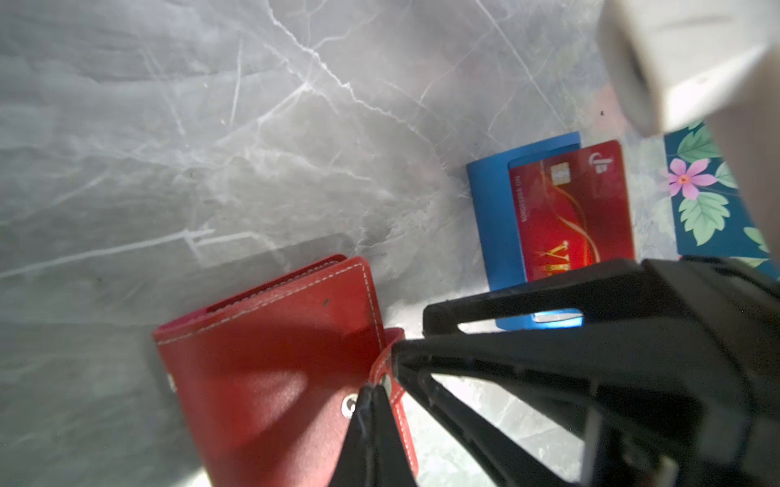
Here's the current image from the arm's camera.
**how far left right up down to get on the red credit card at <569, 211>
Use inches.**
4.2 right / 1.3 up

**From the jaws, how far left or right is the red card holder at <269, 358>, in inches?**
1.5 left

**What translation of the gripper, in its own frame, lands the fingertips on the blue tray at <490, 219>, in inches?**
2.7 right / 1.0 up / 3.7 forward

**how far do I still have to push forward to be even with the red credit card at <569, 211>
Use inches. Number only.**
3.3

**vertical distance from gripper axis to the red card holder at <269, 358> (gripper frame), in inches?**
0.6 up

